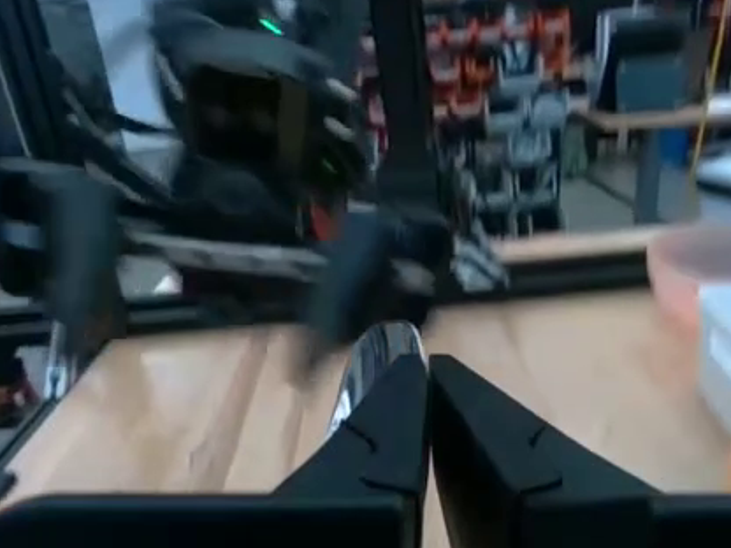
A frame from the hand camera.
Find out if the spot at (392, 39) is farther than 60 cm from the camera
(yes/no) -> no
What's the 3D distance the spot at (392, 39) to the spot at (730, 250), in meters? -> approximately 0.390 m
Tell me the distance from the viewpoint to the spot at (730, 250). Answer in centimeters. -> approximately 55.7 cm
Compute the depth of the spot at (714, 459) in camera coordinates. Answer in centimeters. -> approximately 36.9 cm
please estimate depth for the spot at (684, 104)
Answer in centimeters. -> approximately 201.1 cm
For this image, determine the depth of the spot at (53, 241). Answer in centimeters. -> approximately 20.5 cm
